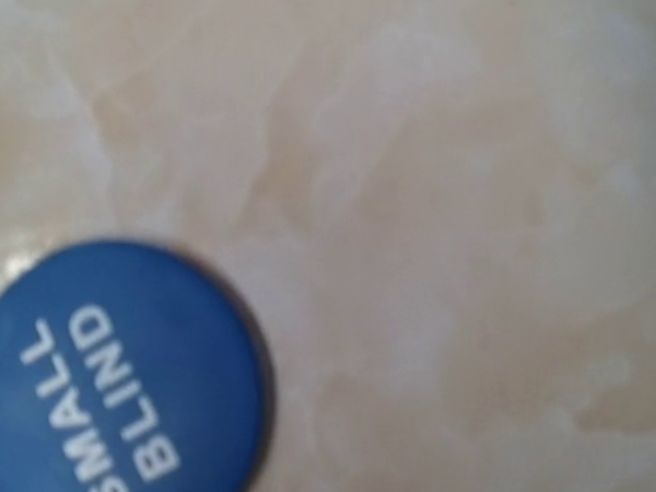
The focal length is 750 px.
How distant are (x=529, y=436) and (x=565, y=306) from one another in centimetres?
2.0

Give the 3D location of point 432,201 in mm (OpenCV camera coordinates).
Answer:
(15, -6, 110)

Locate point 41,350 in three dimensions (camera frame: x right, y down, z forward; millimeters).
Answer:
(-44, 16, 111)

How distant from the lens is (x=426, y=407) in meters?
0.107

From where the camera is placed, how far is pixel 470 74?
0.365 ft

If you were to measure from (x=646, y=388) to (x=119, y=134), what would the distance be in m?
0.089

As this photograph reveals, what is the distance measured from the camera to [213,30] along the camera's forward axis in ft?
0.382

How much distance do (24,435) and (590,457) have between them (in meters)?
0.085

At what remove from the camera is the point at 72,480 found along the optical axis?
0.108 m

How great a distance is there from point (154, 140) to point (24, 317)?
3.5 cm

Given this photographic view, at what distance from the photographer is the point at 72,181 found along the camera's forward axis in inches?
4.58

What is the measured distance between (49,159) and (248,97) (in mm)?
35

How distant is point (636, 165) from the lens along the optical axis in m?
0.107

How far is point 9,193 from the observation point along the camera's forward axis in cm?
11.7

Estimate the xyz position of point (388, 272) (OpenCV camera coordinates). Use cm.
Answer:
(0.9, 0.4, 10.9)

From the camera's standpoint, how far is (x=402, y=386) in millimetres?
107

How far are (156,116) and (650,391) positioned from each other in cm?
8.6

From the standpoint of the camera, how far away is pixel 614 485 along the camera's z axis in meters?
0.103
